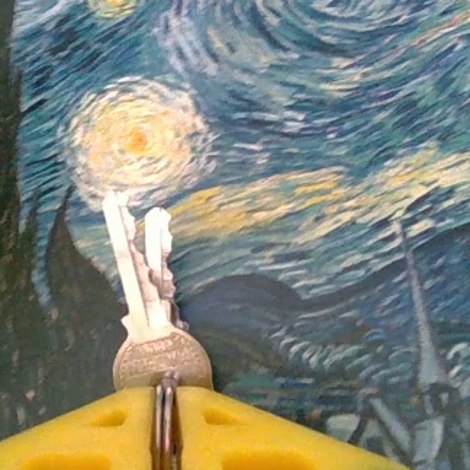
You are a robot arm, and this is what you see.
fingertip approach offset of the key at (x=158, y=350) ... 0.5 inches
